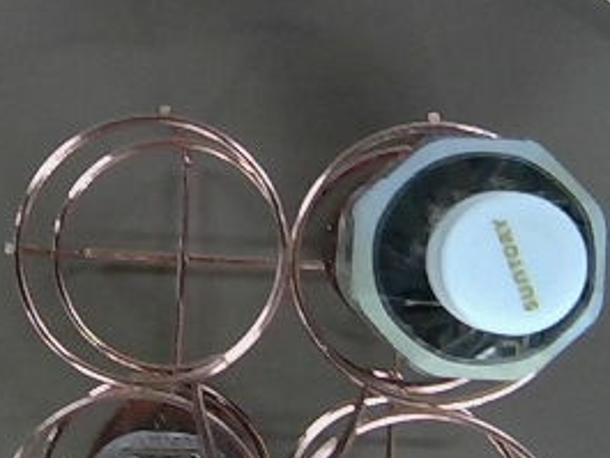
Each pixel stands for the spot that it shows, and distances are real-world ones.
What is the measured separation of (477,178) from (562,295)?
40mm

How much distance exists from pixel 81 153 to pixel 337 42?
118mm

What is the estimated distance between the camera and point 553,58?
1.492ft

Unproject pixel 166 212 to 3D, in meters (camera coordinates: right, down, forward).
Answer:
(-0.059, -0.007, 0.455)

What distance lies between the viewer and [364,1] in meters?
0.452

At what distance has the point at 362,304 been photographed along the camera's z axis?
1.090ft

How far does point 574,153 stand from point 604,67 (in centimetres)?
3.6

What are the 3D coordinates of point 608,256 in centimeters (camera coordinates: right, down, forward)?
(12.2, 1.1, 45.9)

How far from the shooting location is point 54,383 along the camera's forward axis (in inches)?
17.96

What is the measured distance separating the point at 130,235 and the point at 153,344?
0.048 meters

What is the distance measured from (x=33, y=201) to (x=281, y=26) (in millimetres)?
129

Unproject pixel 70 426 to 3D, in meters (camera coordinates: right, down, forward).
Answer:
(-0.101, 0.086, 0.456)

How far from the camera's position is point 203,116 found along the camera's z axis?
45.3cm

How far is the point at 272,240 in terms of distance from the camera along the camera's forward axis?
45.6 centimetres

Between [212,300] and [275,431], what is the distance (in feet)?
0.201

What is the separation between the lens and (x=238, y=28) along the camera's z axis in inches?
17.78

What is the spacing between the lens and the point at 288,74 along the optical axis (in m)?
0.453

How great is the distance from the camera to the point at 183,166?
45.2 centimetres
